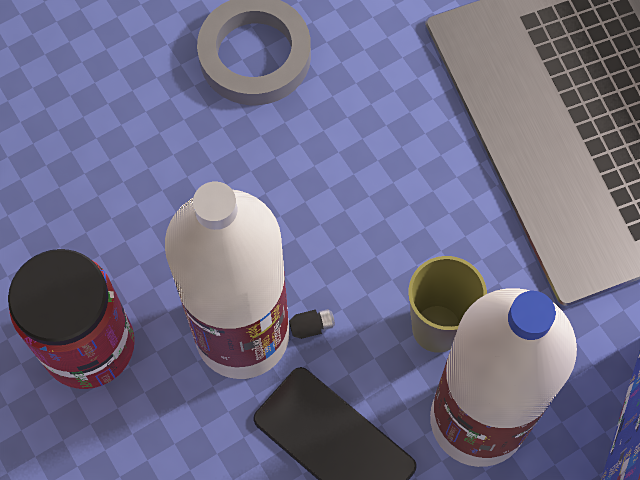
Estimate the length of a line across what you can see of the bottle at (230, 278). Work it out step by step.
Physical size ≈ 8.7 cm
Edges: (179, 296), (282, 262)
Apparent size = √((282 − 179)² + (296 − 262)²) = 108 px
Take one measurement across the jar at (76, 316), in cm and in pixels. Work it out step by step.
Physical size ≈ 8.3 cm
Edges: (25, 342), (117, 296)
Apparent size = √((117 − 25)² + (342 − 296)²) = 103 px
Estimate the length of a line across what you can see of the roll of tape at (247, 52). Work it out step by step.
Physical size ≈ 11.2 cm
Edges: (198, 52), (310, 52)
Apparent size = 310 − 198 = 112 px
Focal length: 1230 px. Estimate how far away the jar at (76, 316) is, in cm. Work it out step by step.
Depth = focal length × physical size / apparent size = 1230 × 8.3 / 103 = 99.1 cm
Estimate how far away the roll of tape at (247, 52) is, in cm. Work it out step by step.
Depth = focal length × physical size / apparent size = 1230 × 11.2 / 112 = 123.0 cm
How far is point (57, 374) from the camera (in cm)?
108.2
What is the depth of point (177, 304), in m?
1.151
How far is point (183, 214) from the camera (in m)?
0.904
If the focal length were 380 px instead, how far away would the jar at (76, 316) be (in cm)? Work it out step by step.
Depth = focal length × physical size / apparent size = 380 × 8.3 / 103 = 30.6 cm
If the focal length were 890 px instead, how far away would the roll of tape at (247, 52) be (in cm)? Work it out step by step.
Depth = focal length × physical size / apparent size = 890 × 11.2 / 112 = 89.0 cm
